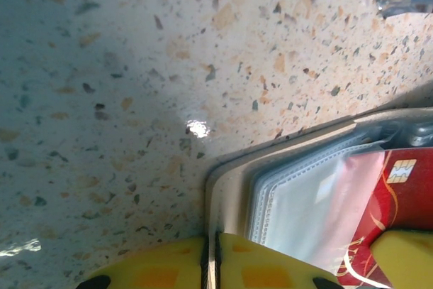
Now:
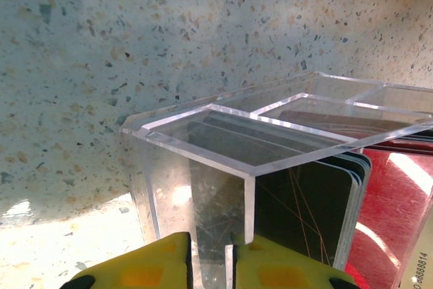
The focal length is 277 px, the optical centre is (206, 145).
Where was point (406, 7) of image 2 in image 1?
out of view
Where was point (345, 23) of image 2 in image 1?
out of view
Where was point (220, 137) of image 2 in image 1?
out of view
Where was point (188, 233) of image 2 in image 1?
on the gripper
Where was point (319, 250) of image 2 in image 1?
moved
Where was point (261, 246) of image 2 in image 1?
on the gripper
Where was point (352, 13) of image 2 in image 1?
out of view
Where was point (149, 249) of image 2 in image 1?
on the gripper
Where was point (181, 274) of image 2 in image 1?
on the gripper
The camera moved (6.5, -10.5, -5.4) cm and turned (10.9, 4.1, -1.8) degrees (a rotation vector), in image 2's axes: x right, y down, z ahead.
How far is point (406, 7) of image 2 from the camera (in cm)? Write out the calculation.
Match in image 1: out of view, so can't triangulate
Depth ≈ 14.8 cm
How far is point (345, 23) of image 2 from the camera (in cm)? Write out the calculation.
Match in image 1: out of view, so can't triangulate
Depth ≈ 12.8 cm
